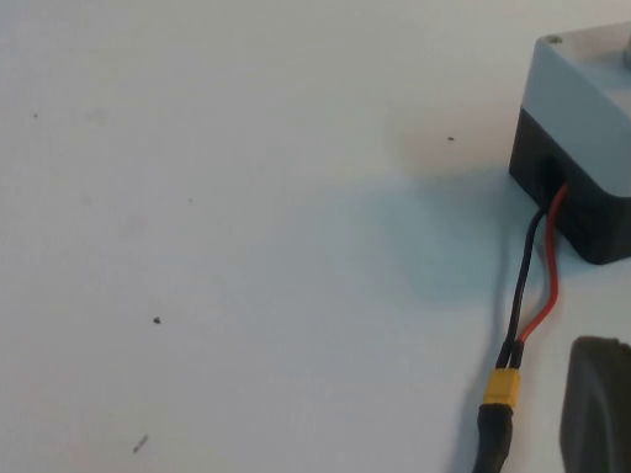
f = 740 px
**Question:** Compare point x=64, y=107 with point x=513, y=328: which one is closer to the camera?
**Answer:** Point x=513, y=328, by the look of it.

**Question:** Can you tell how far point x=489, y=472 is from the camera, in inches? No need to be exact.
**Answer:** 9 inches or so.

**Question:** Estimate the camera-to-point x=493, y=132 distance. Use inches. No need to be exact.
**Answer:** Close to 15 inches.

